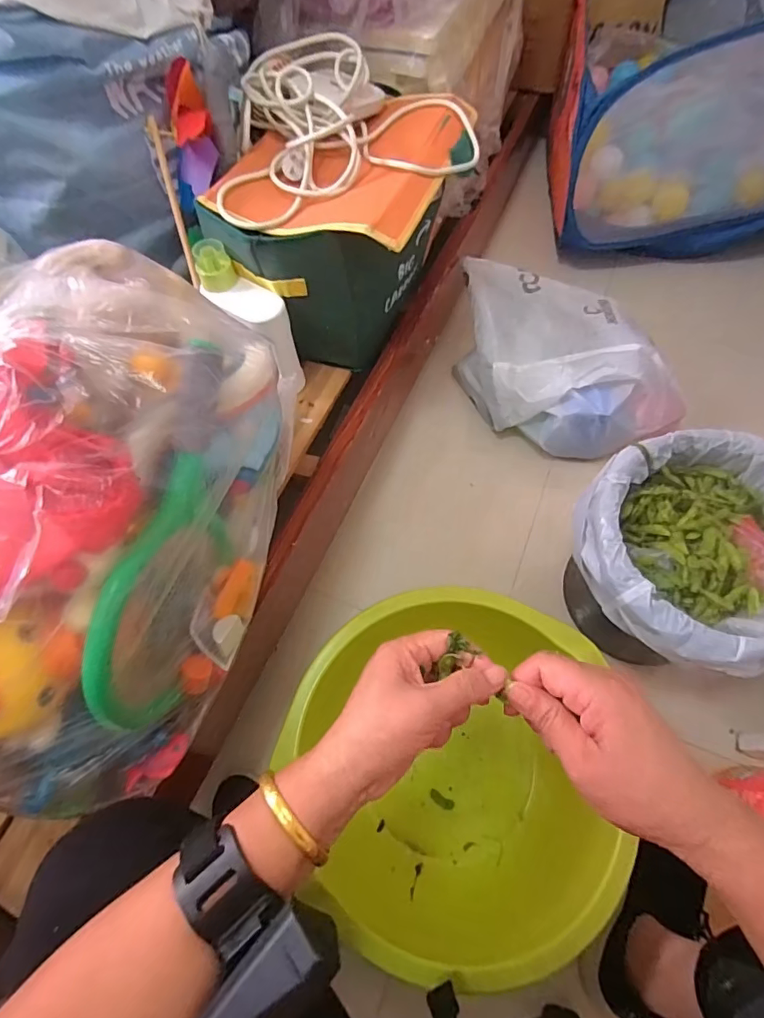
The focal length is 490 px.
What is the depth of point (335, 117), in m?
0.661
